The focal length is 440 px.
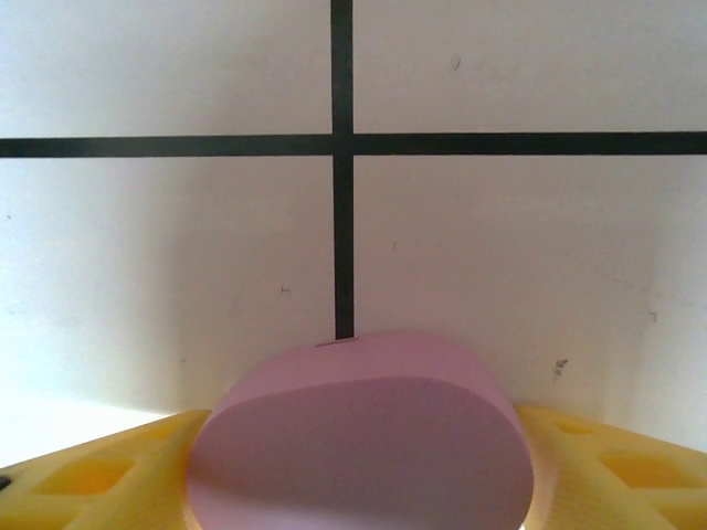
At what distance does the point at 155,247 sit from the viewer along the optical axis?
0.092 metres

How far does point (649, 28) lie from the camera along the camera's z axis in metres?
0.073

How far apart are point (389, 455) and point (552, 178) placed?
2.25 inches

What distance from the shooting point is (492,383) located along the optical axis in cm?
8.4

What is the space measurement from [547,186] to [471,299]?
0.026m

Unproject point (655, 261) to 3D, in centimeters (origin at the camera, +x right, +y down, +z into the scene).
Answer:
(5.7, -0.2, 8.2)

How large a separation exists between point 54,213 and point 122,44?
38 mm

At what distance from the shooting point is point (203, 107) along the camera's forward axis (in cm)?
8.4

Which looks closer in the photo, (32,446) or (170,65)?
(170,65)

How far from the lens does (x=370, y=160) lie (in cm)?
8.3

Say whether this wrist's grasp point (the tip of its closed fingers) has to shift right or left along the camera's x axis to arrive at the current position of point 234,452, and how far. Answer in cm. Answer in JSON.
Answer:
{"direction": "left", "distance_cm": 2.2}

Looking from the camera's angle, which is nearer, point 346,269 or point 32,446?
point 346,269

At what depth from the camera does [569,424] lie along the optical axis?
3.12 inches

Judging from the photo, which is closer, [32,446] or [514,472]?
[514,472]

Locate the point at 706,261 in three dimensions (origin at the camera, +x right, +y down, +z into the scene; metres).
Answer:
(0.066, -0.002, 0.081)

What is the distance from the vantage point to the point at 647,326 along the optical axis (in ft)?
0.278

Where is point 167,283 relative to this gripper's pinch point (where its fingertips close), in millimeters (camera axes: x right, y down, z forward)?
(-42, -31, 1)

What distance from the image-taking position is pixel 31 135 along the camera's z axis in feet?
0.293

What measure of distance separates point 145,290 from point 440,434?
0.068 meters

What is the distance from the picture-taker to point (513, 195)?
0.268 ft

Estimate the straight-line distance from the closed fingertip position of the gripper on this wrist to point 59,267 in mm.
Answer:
76

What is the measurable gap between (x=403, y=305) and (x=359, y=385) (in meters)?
0.025

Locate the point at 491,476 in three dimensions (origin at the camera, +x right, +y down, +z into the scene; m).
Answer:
(0.023, 0.035, 0.072)
